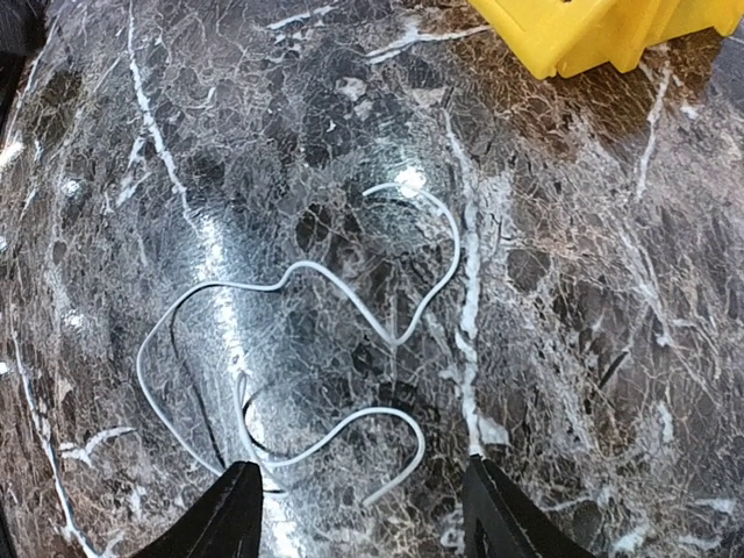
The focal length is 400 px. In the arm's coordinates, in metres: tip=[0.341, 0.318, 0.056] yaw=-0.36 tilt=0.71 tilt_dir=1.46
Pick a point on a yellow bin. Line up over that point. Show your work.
Yellow bin: at (605, 28)
Where the gripper would land: (387, 451)
Gap right in the picture ≈ 0.092 m
Gap up in the picture ≈ 0.144 m
Picture right, in the arm's axes = (cos(yaw), sin(yaw)) = (cos(-0.36), sin(-0.36)) = (0.936, -0.352)
Picture up, in the arm's axes = (-sin(yaw), cos(yaw)) = (0.352, 0.936)
Move = gap right × picture right + gap up × picture up = 0.092 × (0.936, -0.352) + 0.144 × (0.352, 0.936) = (0.137, 0.102) m
Goal = tip + move = (0.341, 0.318) + (0.137, 0.102) = (0.478, 0.420) m
Length of the move = √(0.137² + 0.102²) = 0.171 m
Lined up before the move (within 0.02 m)? 0.171 ≥ 0.02, so no
